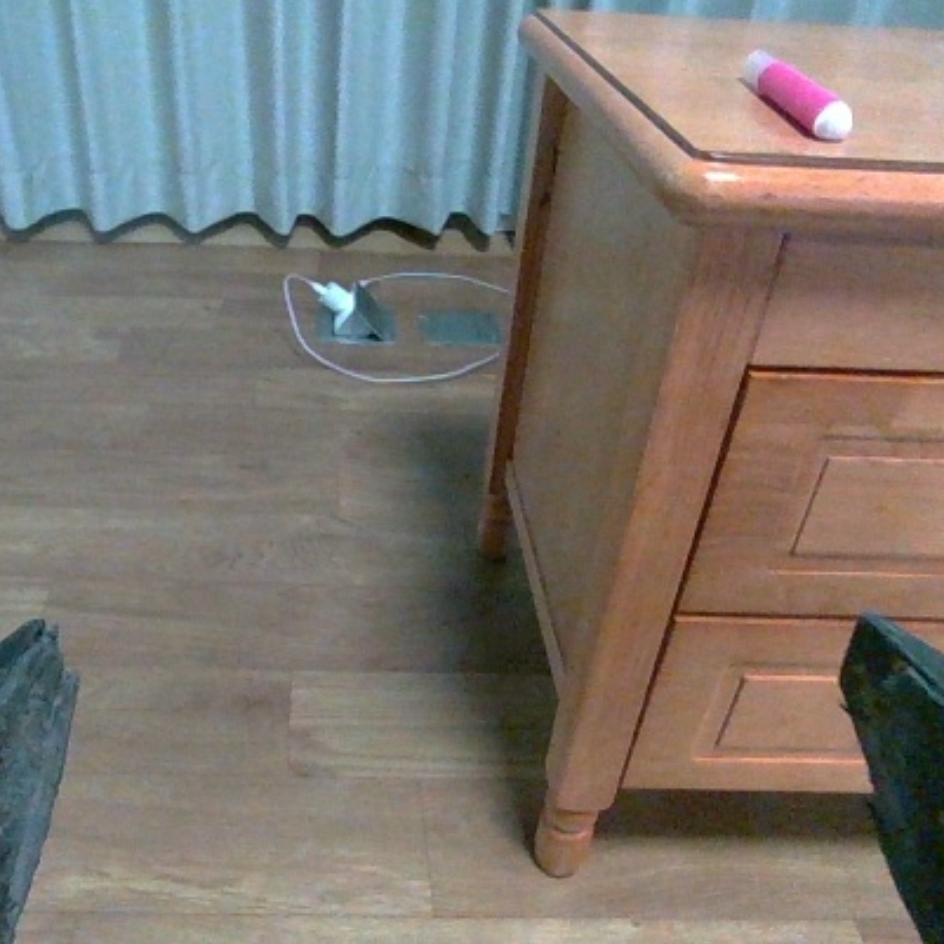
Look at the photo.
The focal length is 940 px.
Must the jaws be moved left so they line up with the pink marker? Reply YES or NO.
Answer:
NO
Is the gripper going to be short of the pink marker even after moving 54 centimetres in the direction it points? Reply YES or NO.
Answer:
NO
